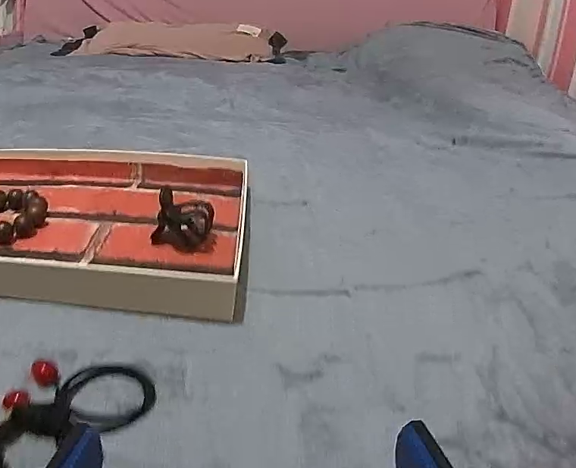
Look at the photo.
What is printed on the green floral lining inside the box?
The lining isn't green floral; it's a red brick pattern.
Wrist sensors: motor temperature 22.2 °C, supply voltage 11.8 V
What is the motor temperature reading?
22.2 °C
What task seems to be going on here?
Probably sorting small items into a box
Checking: how far is the beige tray at (x=48, y=280) from my camera right now? Measure in cm. Format: JSON
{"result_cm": 28.1}
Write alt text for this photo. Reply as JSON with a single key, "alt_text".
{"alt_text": "A shallow box with a red brick-patterned inside holds small dark items on a rumpled grey cloth, with a black loop and red beads nearby."}
